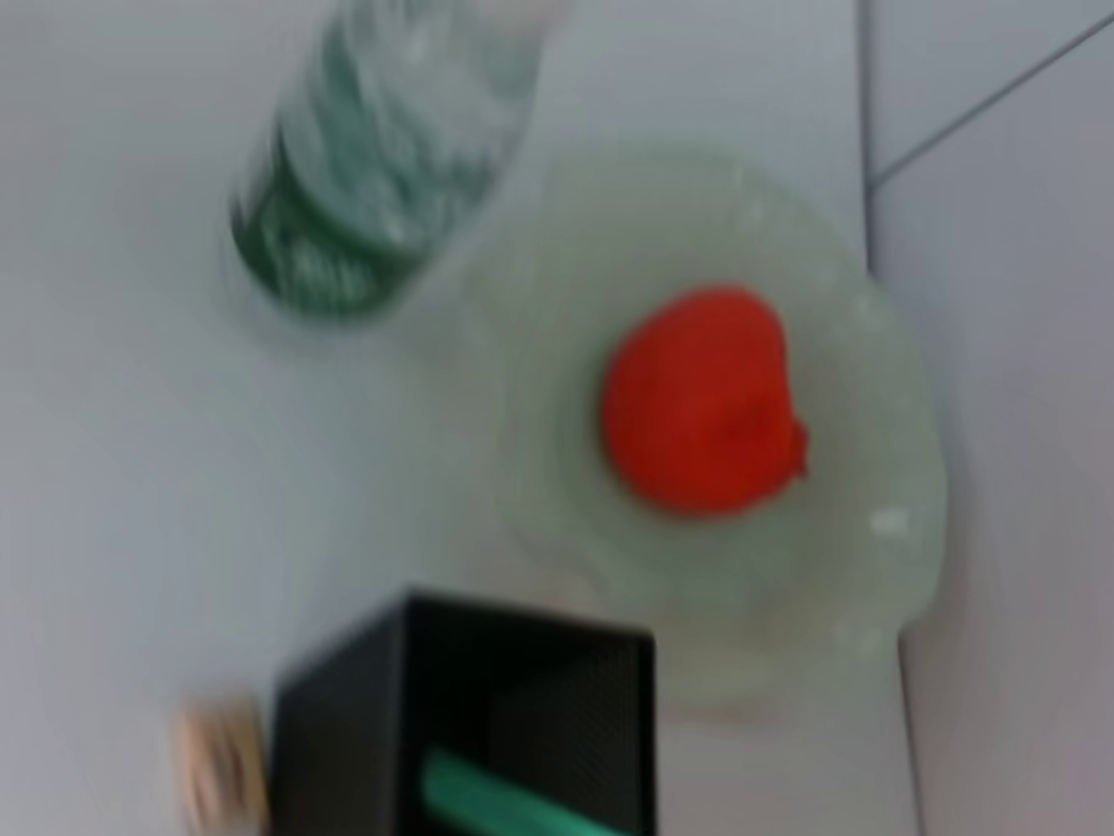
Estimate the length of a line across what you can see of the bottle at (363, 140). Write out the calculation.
Real size ≈ 6.1 cm
Opposite edges: (285, 95), (479, 206)
Size in the image = √((479 - 285)² + (206 - 95)²) = 224 px
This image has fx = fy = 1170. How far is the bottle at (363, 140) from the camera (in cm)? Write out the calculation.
Distance from the camera = focal length · real size / size in the image = 1170 · 6.1 / 224 = 31.9 cm
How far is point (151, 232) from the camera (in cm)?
37.5
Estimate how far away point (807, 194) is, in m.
0.55
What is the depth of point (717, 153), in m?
0.49
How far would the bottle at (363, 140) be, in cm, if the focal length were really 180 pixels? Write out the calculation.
Distance from the camera = focal length · real size / size in the image = 180 · 6.1 / 224 = 4.9 cm
